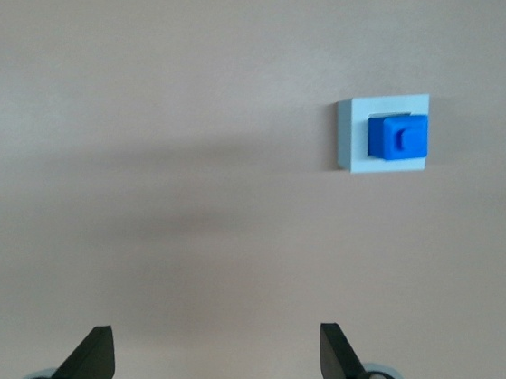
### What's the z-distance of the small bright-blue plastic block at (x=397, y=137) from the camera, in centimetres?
Roughly 37.6 centimetres from the viewpoint.

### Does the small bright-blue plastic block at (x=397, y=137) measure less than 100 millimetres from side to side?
yes

